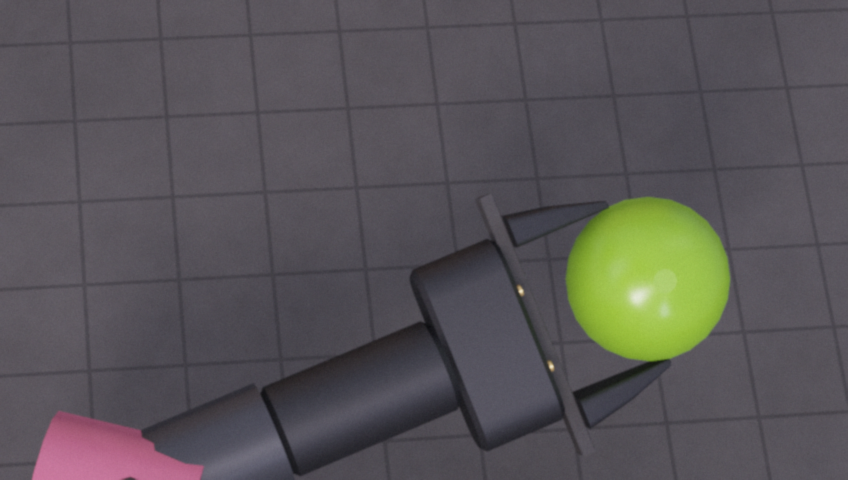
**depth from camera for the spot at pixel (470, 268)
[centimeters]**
111.8

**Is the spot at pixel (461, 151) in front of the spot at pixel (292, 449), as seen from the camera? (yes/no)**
no

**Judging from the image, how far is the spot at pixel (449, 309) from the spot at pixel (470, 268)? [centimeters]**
1.9

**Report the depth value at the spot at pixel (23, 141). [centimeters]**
130.0

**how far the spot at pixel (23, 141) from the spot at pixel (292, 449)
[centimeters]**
27.6

